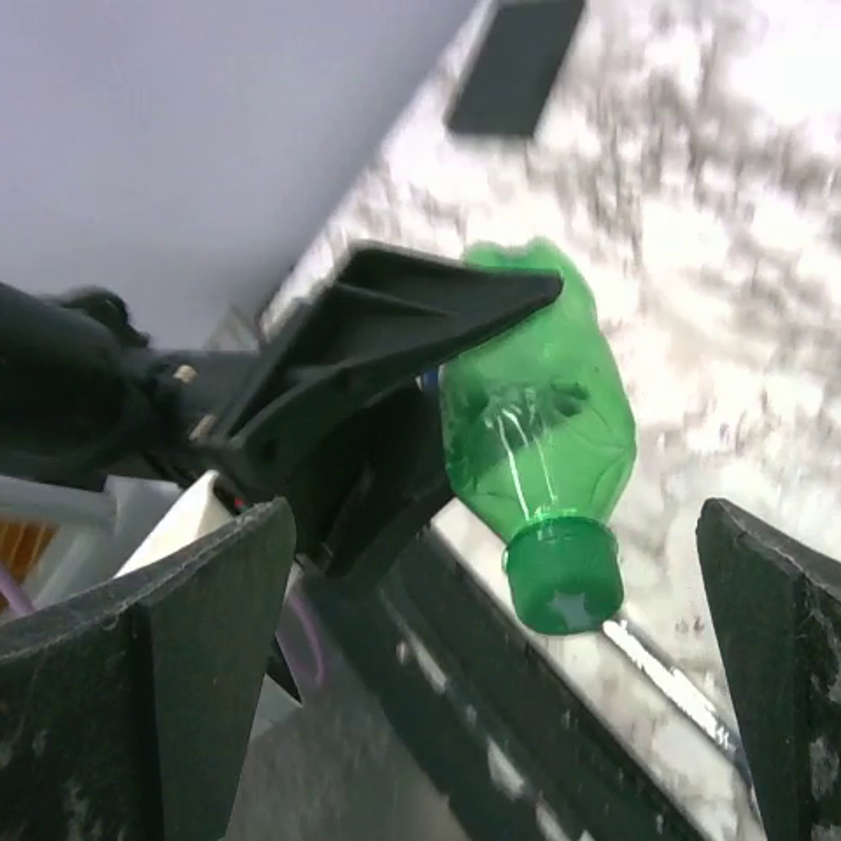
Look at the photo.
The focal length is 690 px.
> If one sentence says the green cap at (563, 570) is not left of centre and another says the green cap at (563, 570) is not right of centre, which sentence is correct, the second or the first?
The first.
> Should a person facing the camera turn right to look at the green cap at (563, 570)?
No.
